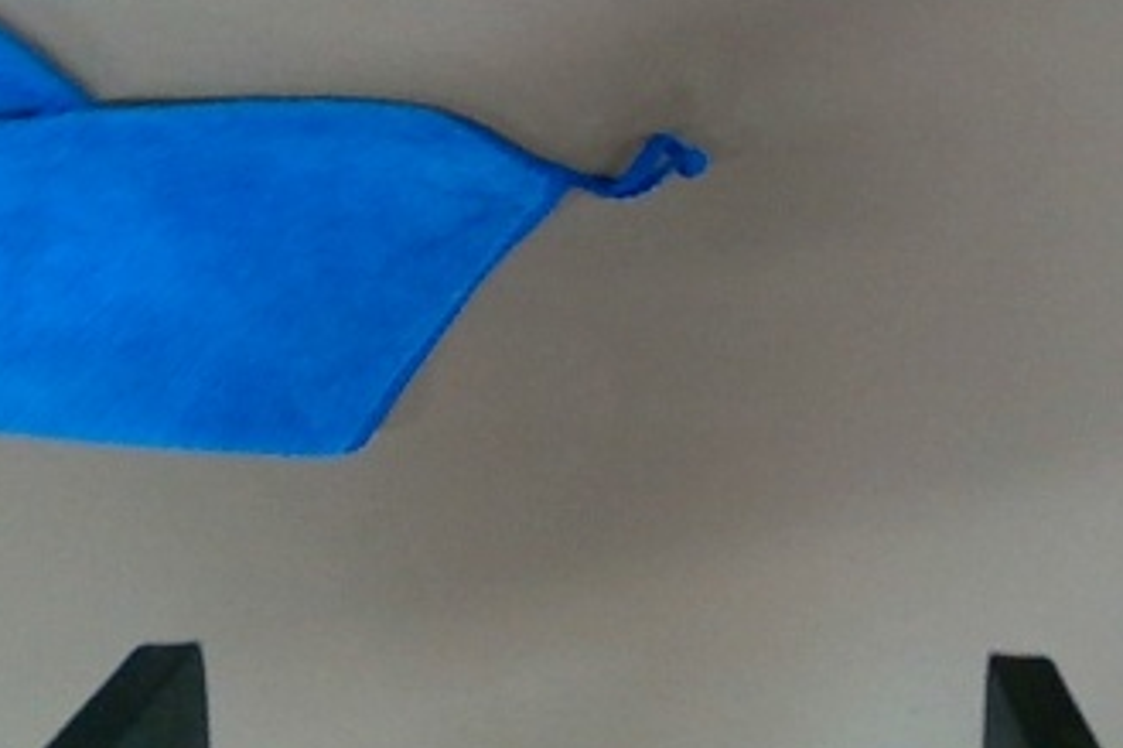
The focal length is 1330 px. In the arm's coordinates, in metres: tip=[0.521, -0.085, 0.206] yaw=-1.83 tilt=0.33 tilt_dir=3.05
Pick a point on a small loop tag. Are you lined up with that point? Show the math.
Small loop tag: at (657, 165)
Going straight down, the gripper lands at: (600, 88)
Gap right in the image ≈ 0.014 m
Gap up in the image ≈ -0.022 m
Image right, in the arm's axes = (cos(yaw), sin(yaw)) = (cos(-1.83), sin(-1.83)) = (-0.256, -0.967)
Image up, in the arm's axes = (-sin(yaw), cos(yaw)) = (0.967, -0.256)
Move = gap right × image right + gap up × image up = 0.014 × (-0.256, -0.967) + (-0.022) × (0.967, -0.256) = (-0.025, -0.008) m
Goal = tip + move = (0.521, -0.085) + (-0.025, -0.008) = (0.496, -0.093) m
Distance to move = √((-0.025)² + (-0.008)²) = 0.026 m
Lined up (within 0.02 m)? 0.026 ≥ 0.02, so no
